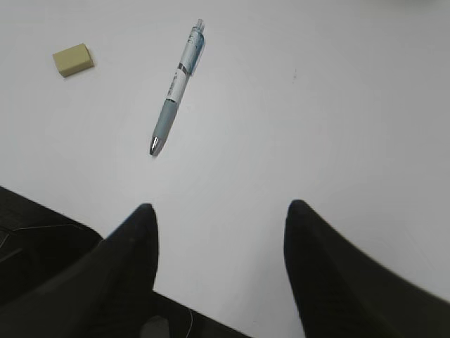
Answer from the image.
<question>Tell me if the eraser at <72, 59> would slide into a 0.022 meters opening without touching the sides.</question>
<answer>No</answer>
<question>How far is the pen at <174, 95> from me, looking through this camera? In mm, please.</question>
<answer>324 millimeters</answer>
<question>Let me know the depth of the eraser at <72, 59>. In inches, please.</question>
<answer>13.0 inches</answer>
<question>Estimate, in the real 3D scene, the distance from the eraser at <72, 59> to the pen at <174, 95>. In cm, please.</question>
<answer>10.4 centimeters</answer>
